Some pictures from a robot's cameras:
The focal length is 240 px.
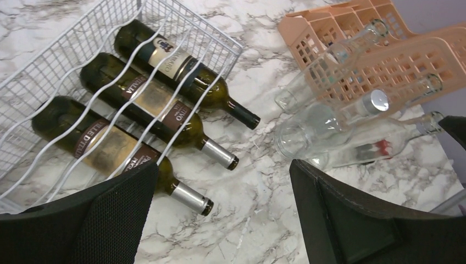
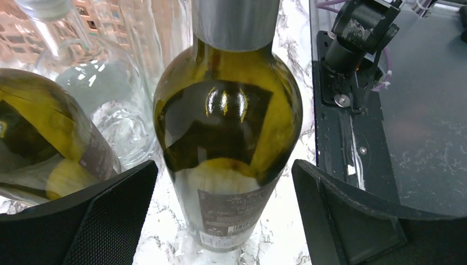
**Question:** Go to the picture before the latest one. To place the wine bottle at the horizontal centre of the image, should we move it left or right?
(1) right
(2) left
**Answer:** 1

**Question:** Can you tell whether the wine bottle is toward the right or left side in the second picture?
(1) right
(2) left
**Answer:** 2

